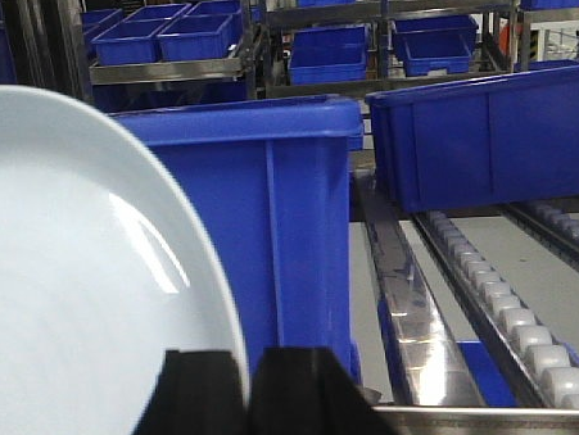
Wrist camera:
Is the blue bin near (281, 216) out past 20 inches from the camera? Write 1 for yes and 0 for no.
0
Is the camera closer to point (67, 393) than to point (564, 357)? Write 1 for yes and 0 for no.
1
How far off is point (18, 37) from point (72, 300)? Use a full sentence.
A straight line from point (72, 300) to point (18, 37) would be 35.3 inches long.
i need the depth for point (72, 300)
Use a full sentence.
The camera sees point (72, 300) at a depth of 6.2 inches.
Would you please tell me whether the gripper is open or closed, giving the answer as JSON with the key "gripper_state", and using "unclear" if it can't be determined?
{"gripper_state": "unclear"}
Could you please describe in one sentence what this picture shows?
The picture shows blue plastic bins on metal racking, some of it fitted with rollers, with a large, smooth white rounded object close to the camera on the left and dark blurry shapes at the bottom edge.
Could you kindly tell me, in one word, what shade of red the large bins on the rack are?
Blue
